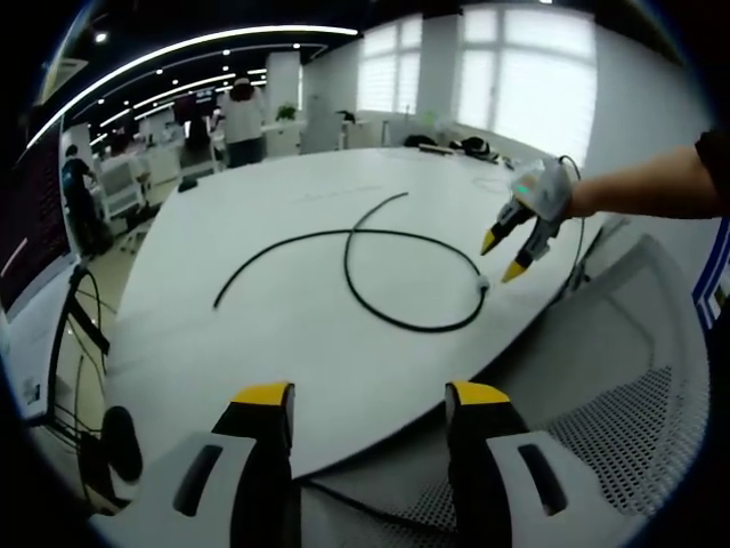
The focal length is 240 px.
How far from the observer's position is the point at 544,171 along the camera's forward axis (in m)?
0.217

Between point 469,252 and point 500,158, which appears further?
point 500,158

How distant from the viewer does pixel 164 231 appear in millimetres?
492

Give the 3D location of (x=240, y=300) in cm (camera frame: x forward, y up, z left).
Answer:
(32.8, -3.9, 19.4)

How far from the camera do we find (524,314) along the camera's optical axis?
332mm

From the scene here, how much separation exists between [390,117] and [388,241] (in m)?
3.644

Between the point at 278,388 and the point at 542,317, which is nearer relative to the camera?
the point at 278,388

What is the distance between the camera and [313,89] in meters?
4.498

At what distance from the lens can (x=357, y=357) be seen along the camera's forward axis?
10.73 inches

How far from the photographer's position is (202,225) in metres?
0.511

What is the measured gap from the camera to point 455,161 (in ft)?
3.893

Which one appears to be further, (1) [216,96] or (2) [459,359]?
(1) [216,96]

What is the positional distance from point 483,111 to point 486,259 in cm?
253.9

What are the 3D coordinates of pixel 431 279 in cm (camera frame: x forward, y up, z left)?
(38.9, -0.7, -10.5)

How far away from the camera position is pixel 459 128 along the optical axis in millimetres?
2333

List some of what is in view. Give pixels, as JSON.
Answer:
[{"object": "mesh chair", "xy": [639, 434]}]

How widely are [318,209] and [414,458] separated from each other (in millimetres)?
545

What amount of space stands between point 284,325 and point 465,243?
394mm
